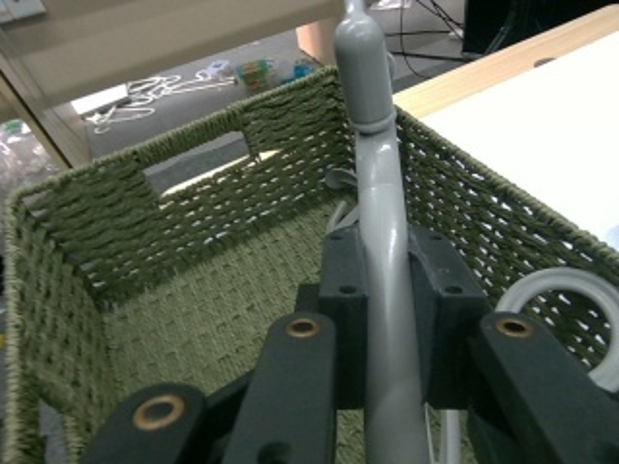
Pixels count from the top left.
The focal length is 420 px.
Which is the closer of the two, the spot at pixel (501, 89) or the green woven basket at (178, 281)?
The green woven basket at (178, 281)
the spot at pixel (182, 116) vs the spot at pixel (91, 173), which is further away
The spot at pixel (182, 116)
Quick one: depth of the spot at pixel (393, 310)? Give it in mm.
91 millimetres
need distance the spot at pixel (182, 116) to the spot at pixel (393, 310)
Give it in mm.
1999 millimetres
